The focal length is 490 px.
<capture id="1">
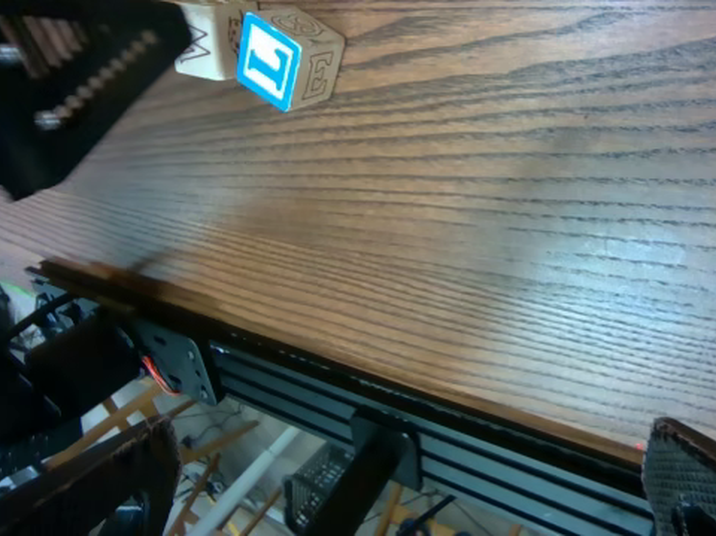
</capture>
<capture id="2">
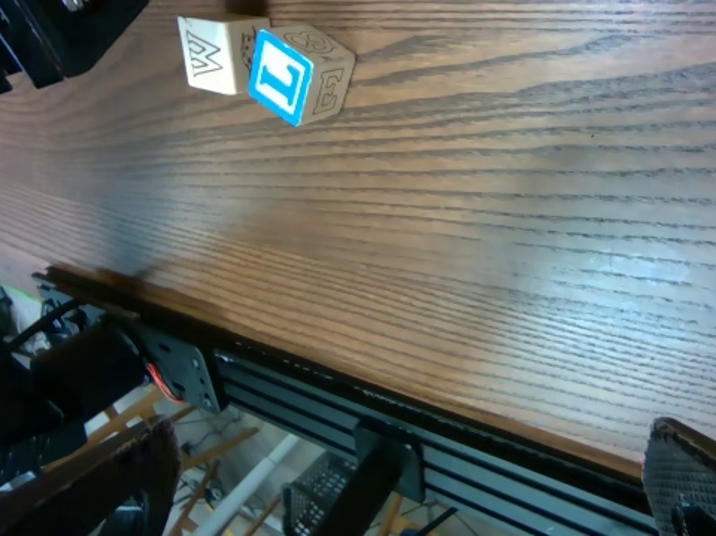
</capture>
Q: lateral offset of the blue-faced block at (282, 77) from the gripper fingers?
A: 5.4 cm to the left to line up with the blue-faced block at (282, 77).
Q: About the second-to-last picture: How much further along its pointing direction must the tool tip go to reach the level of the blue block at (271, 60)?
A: About 14.2 cm.
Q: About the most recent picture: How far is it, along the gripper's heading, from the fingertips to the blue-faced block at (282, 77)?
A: 14.4 cm ahead.
